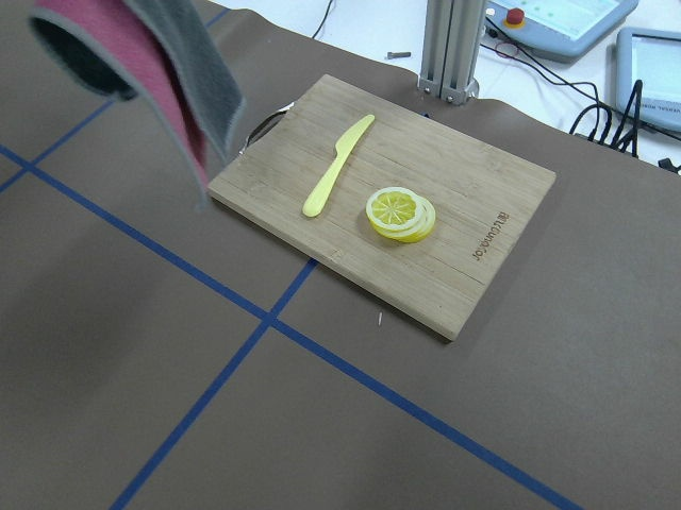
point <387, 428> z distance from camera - 43 cm
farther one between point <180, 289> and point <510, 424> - Point <180, 289>
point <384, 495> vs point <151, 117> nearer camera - Point <384, 495>
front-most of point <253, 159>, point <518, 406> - Point <518, 406>
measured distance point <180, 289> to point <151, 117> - 28 cm
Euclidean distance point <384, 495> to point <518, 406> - 14 cm
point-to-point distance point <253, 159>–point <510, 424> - 40 cm
